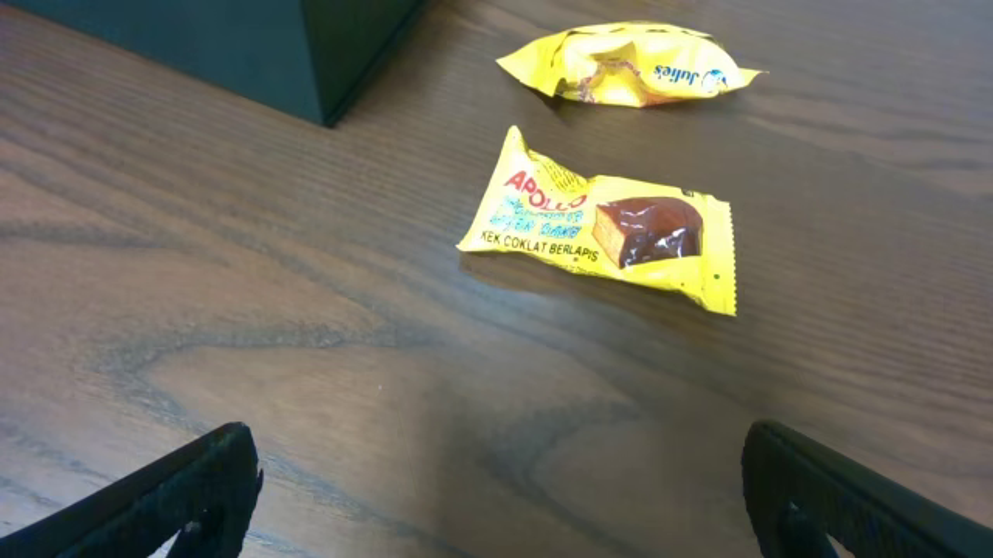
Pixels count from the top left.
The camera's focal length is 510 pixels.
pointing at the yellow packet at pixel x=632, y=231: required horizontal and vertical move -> 54 mm to the right; 6 mm up
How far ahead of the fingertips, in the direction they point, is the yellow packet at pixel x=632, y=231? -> 113 mm
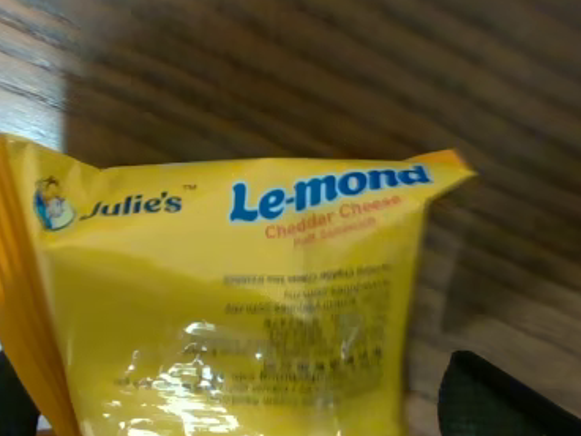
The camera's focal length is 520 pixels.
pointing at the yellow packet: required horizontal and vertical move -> 5 mm to the left; 27 mm up
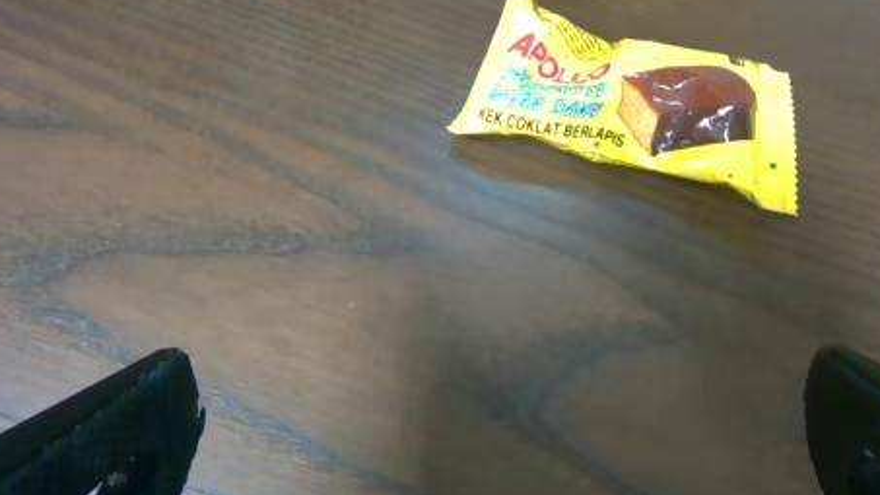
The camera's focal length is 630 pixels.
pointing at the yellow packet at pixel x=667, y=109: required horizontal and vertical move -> 54 mm to the right; 6 mm up
